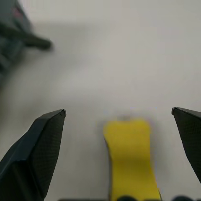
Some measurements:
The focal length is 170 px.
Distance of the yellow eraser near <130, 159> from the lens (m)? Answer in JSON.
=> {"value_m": 0.122}
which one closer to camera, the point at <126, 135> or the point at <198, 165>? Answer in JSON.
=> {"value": "point at <198, 165>"}
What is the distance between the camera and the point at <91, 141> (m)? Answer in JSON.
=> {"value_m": 0.137}
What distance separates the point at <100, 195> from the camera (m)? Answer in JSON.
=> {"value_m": 0.118}
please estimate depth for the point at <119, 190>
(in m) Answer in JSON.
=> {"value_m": 0.112}
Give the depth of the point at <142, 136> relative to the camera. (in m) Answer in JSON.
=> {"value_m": 0.129}
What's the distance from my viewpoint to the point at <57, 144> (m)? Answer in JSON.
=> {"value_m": 0.088}
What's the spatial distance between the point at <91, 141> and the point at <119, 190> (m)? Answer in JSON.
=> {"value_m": 0.043}
